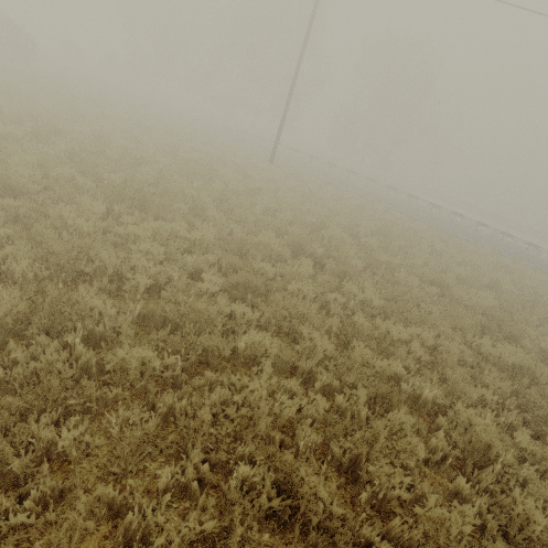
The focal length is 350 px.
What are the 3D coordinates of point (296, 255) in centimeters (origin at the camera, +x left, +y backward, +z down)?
(-63, -964, -49)

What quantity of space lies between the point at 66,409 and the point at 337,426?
287cm

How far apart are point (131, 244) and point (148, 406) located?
3.82 meters

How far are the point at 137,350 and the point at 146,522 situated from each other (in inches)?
64.8

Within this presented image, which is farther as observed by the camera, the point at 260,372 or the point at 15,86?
the point at 15,86

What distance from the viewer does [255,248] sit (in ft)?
28.3

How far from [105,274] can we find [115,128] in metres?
13.6

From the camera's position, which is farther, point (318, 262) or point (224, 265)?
point (318, 262)

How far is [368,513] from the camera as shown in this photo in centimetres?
359

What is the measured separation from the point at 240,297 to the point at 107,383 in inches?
111

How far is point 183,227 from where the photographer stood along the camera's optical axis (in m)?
8.54

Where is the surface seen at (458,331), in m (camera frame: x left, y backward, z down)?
(-4.29, -7.92, 1.34)

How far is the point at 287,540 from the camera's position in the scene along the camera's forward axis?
3.14 m

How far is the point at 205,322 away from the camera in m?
5.47

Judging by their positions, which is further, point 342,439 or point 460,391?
point 460,391

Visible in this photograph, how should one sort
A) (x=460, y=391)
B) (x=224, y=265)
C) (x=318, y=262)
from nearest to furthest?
(x=460, y=391), (x=224, y=265), (x=318, y=262)

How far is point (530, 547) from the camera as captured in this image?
377 centimetres

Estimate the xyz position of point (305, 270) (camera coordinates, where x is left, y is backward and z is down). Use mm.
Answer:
(-738, -7914, -57)

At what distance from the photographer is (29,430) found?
10.3ft

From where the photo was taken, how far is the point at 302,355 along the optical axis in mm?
5323

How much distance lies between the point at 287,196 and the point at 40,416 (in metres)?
13.1

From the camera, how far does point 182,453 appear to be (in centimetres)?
351

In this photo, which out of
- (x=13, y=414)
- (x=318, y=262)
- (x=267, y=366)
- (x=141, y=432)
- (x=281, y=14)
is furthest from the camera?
(x=281, y=14)
